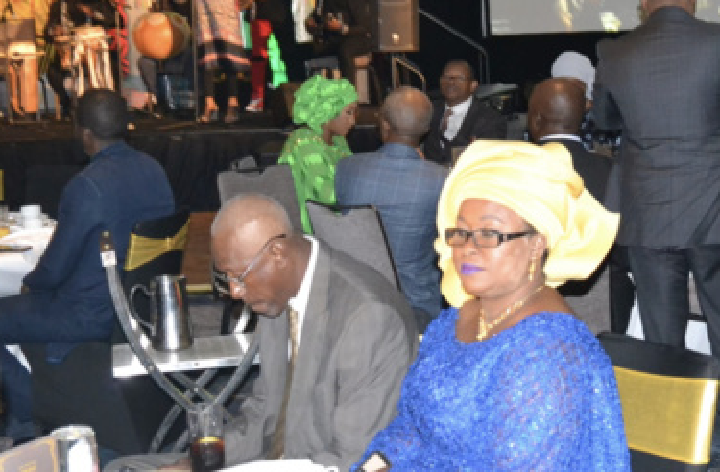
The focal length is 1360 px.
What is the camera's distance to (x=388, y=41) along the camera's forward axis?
12.7 metres

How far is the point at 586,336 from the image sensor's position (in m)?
2.45

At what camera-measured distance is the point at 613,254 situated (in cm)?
547

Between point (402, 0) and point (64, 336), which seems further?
point (402, 0)

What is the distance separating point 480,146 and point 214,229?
2.71 ft

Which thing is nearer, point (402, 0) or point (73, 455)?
point (73, 455)

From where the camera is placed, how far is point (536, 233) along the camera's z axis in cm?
258

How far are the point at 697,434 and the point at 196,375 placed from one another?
3146 millimetres

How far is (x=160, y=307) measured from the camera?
14.1ft

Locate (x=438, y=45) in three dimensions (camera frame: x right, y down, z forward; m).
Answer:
(0.88, -2.14, 15.12)

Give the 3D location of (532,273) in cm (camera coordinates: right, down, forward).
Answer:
(33, 7, 259)

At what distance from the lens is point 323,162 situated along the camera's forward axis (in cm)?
612

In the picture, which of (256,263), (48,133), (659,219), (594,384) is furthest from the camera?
(48,133)

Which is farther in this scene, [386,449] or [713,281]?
[713,281]

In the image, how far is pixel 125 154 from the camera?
5067 mm

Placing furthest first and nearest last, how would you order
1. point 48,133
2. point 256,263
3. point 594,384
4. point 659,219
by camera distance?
point 48,133 → point 659,219 → point 256,263 → point 594,384

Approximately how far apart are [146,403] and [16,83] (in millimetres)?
10351

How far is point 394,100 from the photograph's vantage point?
5.38 metres

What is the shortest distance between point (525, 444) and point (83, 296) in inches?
110

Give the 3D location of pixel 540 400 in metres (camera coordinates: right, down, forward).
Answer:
(0.31, 0.29, 2.35)

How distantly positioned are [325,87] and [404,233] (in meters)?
1.24

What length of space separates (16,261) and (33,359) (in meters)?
0.68

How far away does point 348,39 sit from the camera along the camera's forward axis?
41.0 ft
